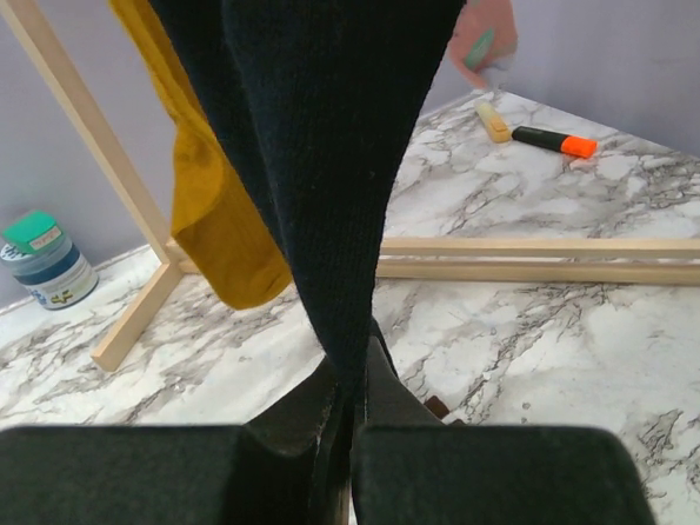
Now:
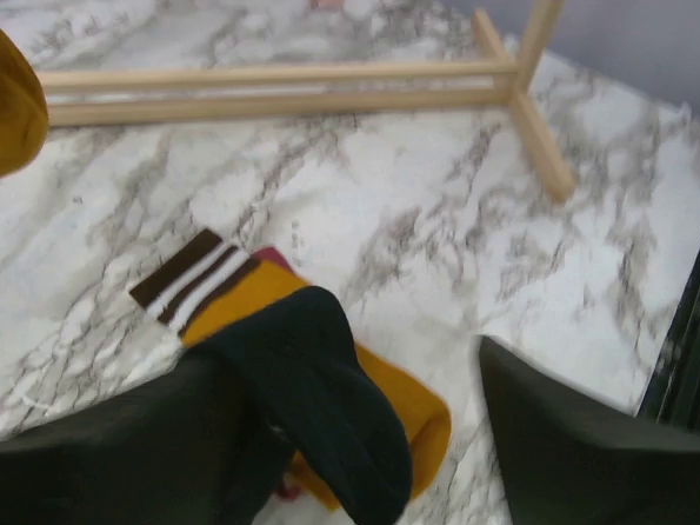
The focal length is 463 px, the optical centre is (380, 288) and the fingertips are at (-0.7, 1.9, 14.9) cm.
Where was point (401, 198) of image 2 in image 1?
[656, 392]
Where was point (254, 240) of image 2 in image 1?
[481, 414]
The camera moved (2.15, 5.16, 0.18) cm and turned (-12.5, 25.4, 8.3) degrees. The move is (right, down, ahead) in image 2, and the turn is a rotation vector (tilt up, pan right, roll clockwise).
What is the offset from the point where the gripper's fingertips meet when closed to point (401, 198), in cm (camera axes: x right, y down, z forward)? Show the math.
Same point in image 1: (656, 392)
Lens distortion: small
With the camera's turn undone = (656, 392) rotated by (12.5, -25.4, -8.3) degrees = (425, 260)
Shift in y = 260 - 198 = 62 px
Pixels from centre = 260 - 288 = -28 px
Depth = (focal length * move down - pixels from centre * move ahead) / shift = (463 * 5.16 - (-28) * 0.18) / 62 = (2389.08 - (-5.04)) / 62 = 2394.12 / 62 = 38.6 cm
Right of the camera = (x - centre x) * depth / focal length = (401 - 380) * 38.6 / 463 = 1.8 cm
Down from the camera = (y - centre y) * depth / focal length = (198 - 288) * 38.6 / 463 = -7.5 cm
From the fingertips = (right, down, depth) - fingertips = (1.8, -7.5, 38.6) - (-0.7, 1.9, 14.9) = (2.5, -9.4, 23.7) cm
Between the fingers? no
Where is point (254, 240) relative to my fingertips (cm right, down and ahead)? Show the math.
Same point in image 1: (481, 414)
Lens distortion: small
With the camera's turn undone = (481, 414) rotated by (12.5, -25.4, -8.3) degrees = (282, 308)
Shift in y = 308 - 240 = 68 px
Pixels from centre = 308 - 288 = 20 px
Depth = (focal length * move down - pixels from centre * move ahead) / shift = (463 * 5.16 - 20 * 0.18) / 68 = (2389.08 - 3.6) / 68 = 2385.48 / 68 = 35.1 cm
Right of the camera = (x - centre x) * depth / focal length = (254 - 380) * 35.1 / 463 = -9.6 cm
Down from the camera = (y - centre y) * depth / focal length = (240 - 288) * 35.1 / 463 = -3.6 cm
From the fingertips = (right, down, depth) - fingertips = (-9.6, -3.6, 35.1) - (-0.7, 1.9, 14.9) = (-8.9, -5.5, 20.2) cm
Between the fingers? no
